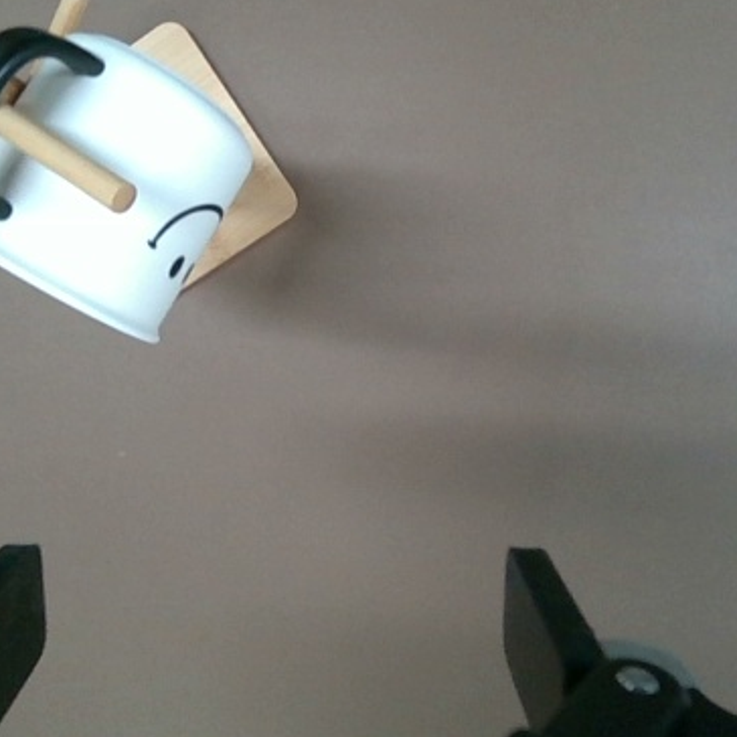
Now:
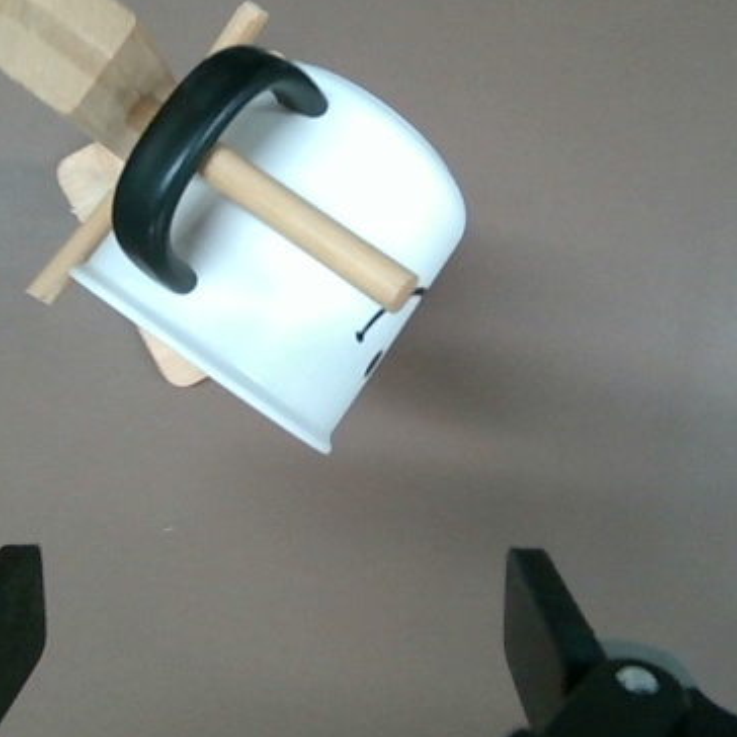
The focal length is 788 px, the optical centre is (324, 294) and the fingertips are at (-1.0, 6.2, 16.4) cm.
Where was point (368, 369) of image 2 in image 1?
[172, 271]
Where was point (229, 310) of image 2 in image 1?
[40, 231]
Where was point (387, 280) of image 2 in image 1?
[107, 189]
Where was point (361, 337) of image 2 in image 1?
[153, 244]
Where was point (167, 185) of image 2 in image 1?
out of view
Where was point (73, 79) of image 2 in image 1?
out of view
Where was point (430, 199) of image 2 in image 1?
[202, 134]
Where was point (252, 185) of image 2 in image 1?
[21, 131]
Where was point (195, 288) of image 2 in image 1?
[11, 215]
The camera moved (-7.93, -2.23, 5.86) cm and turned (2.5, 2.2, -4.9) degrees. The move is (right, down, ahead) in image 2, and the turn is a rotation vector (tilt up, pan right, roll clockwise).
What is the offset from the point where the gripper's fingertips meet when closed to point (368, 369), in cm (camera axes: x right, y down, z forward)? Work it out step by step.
Match in image 1: (172, 271)
Lens distortion: small
With the camera's turn undone = (172, 271) rotated by (-2.5, -2.2, 4.9) degrees = (142, 291)
Disparity in x = 142 - 368 = -226 px
Pixels from centre = 142 - 324 = -182 px
Depth = (focal length * move right - pixels from centre * move ahead) / disparity = (788 * (-7.93) - (-182) * 5.86) / (-226) = (-6248.84 - (-1066.52)) / (-226) = -5182.32 / (-226) = 22.9 cm
Right of the camera = (x - centre x) * depth / focal length = (368 - 324) * 22.9 / 788 = 1.3 cm
Down from the camera = (y - centre y) * depth / focal length = (369 - 294) * 22.9 / 788 = 2.2 cm
From the fingertips = (right, down, depth) - fingertips = (1.3, 2.2, 22.9) - (-1.0, 6.2, 16.4) = (2.3, -4.0, 6.5) cm
Between the fingers? no
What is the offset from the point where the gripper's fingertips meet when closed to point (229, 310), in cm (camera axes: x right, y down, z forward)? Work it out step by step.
Match in image 1: (40, 231)
Lens distortion: small
With the camera's turn undone = (40, 231) rotated by (-2.5, -2.2, 4.9) degrees = (11, 239)
Disparity in x = 11 - 229 = -218 px
Pixels from centre = 11 - 324 = -313 px
Depth = (focal length * move right - pixels from centre * move ahead) / disparity = (788 * (-7.93) - (-313) * 5.86) / (-218) = (-6248.84 - (-1834.18)) / (-218) = -4414.66 / (-218) = 20.3 cm
Right of the camera = (x - centre x) * depth / focal length = (229 - 324) * 20.3 / 788 = -2.4 cm
Down from the camera = (y - centre y) * depth / focal length = (310 - 294) * 20.3 / 788 = 0.4 cm
From the fingertips = (right, down, depth) - fingertips = (-2.4, 0.4, 20.3) - (-1.0, 6.2, 16.4) = (-1.4, -5.8, 3.9) cm
Between the fingers? no
